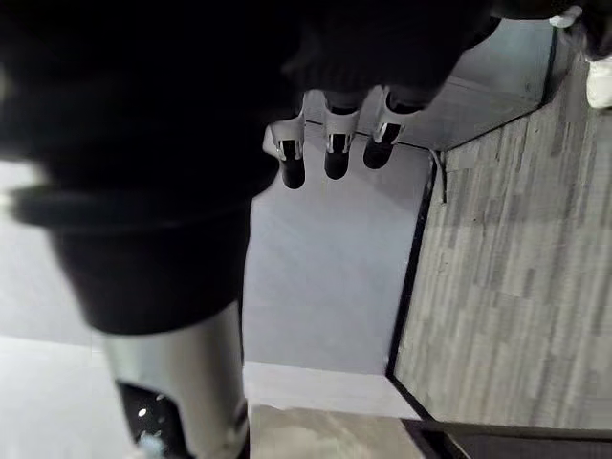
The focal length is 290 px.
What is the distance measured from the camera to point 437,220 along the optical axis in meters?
1.174

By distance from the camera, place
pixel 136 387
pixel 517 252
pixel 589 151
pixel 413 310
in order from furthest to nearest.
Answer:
pixel 413 310
pixel 517 252
pixel 589 151
pixel 136 387

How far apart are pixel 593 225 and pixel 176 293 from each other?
90.4 cm

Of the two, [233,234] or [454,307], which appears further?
[454,307]

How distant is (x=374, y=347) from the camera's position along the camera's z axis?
132.7cm

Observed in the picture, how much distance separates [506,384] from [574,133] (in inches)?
27.01

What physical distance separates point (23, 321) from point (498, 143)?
172.2 centimetres

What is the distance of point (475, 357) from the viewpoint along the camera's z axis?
928 millimetres

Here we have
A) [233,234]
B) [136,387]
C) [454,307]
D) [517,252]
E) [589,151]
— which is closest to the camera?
[233,234]

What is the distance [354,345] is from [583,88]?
113.8 cm

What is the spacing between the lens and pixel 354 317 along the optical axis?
1.302 m

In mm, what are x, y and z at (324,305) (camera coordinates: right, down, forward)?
(106, 287, 1278)

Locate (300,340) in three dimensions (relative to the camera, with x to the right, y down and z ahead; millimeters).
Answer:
(1, 443, 1279)

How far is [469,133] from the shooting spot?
40.36 inches

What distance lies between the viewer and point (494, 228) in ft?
3.010

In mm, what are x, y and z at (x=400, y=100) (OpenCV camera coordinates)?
(34, -47, 99)

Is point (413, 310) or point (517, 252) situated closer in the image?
point (517, 252)

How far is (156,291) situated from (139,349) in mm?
22

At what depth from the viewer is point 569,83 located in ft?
2.414

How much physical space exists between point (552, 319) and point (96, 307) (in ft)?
3.115

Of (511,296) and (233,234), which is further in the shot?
(511,296)

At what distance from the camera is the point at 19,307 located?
101.1 cm

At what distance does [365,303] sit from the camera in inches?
51.30
